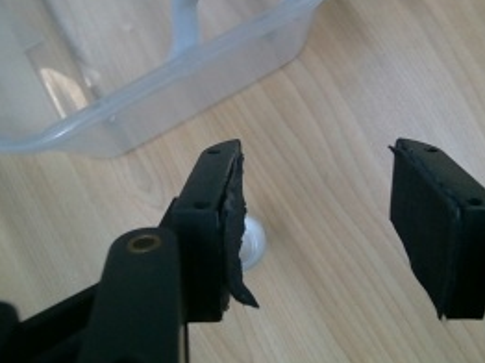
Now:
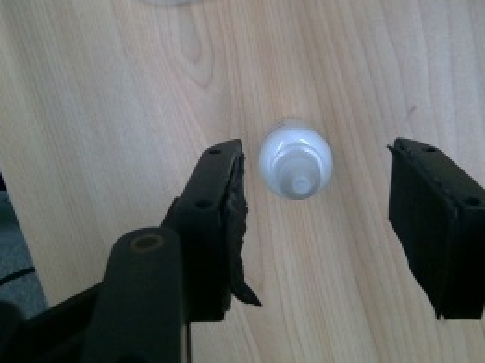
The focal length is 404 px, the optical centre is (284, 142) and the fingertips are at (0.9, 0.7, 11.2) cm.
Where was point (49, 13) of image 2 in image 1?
[28, 189]
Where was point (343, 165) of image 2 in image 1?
[287, 236]
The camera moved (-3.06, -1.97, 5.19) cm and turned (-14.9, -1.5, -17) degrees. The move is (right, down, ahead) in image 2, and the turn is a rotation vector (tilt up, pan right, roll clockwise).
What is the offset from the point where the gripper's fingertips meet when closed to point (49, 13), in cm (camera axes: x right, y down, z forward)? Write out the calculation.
In image 1: (28, 189)
Lens distortion: small
Without the rotation = (28, 189) rotated by (14.9, 1.5, 17) degrees = (49, 8)
Disparity in y = 8 − 13 = -5 px, too small to triangulate
Estimated depth ≈ 20.0 cm
Right of the camera ≈ -11.8 cm
Down from the camera ≈ -6.4 cm
From the fingertips = (right, down, depth) − fingertips = (-11.8, -6.4, 20.0) − (0.9, 0.7, 11.2) = (-12.7, -7.1, 8.8) cm
Between the fingers? no
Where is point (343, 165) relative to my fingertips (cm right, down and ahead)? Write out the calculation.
In image 1: (287, 236)
Lens distortion: small
Without the rotation = (287, 236) rotated by (14.9, 1.5, 17) degrees = (286, 129)
Disparity in x = 286 − 343 = -57 px
Pixels from centre = 286 − 284 = 2 px
Depth = (focal length × move right − pixels from centre × move ahead) ÷ disparity = (404 × (-3.06) − 2 × 5.19) ÷ (-57) = (-1236.24 − 10.38) ÷ (-57) = -1246.62 ÷ (-57) = 21.9 cm
Right of the camera = (x − centre x) × depth ÷ focal length = (343 − 284) × 21.9 ÷ 404 = 3.2 cm
Down from the camera = (y − centre y) × depth ÷ focal length = (165 − 142) × 21.9 ÷ 404 = 1.2 cm
From the fingertips = (right, down, depth) − fingertips = (3.2, 1.2, 21.9) − (0.9, 0.7, 11.2) = (2.3, 0.5, 10.7) cm
Between the fingers? no
